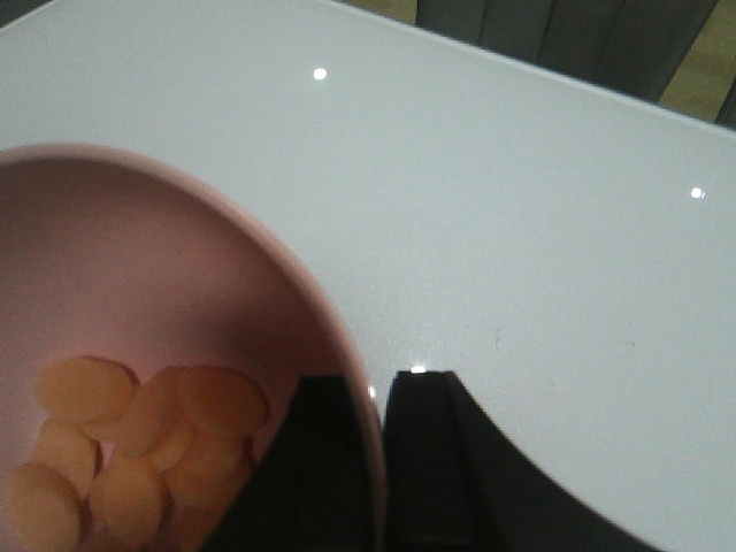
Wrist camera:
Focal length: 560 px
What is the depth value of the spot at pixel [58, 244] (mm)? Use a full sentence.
Relative to the camera, the spot at pixel [58, 244] sits at a depth of 140 mm.
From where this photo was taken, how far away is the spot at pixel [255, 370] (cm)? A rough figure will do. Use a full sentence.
Measured from the camera, the spot at pixel [255, 370] is 15 cm away.
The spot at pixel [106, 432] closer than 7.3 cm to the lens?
No.
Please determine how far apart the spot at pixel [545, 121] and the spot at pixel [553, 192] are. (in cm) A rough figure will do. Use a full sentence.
The straight-line distance between the spot at pixel [545, 121] and the spot at pixel [553, 192] is 9 cm.
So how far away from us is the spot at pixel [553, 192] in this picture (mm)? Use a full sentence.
In camera coordinates, the spot at pixel [553, 192] has a depth of 468 mm.
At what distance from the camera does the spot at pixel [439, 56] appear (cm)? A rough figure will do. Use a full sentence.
In camera coordinates, the spot at pixel [439, 56] has a depth of 59 cm.
